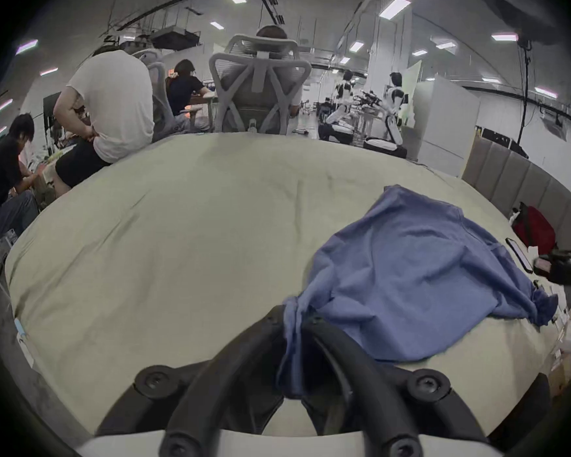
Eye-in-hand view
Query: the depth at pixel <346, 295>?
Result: approx. 6.4 inches
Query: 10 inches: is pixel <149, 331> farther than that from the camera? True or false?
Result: false
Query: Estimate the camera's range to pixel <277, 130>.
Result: approx. 42.7 inches
